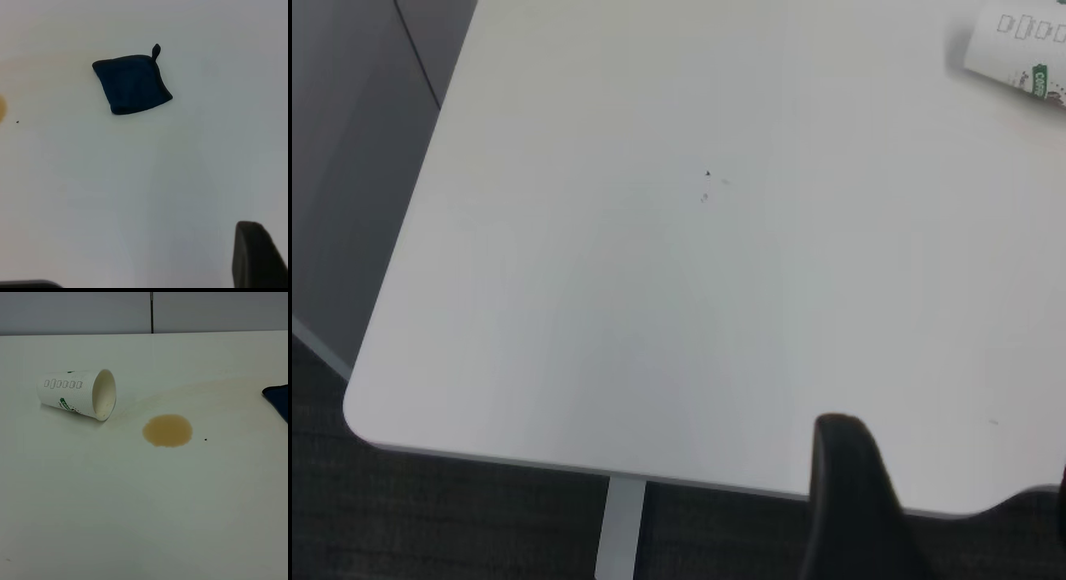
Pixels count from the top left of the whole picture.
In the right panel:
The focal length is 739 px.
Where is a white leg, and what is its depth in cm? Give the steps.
Location: (620, 532)
Opposite edges: (602, 527), (639, 532)
Size in the image = sqrt((639 - 602)**2 + (532 - 527)**2) = 37 px
Real size ~ 5.7 cm
Depth = focal length * real size / size in the image = 739 * 5.7 / 37 = 113.8 cm
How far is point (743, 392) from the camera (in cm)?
49.5
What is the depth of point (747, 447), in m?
0.478
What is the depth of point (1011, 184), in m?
0.566
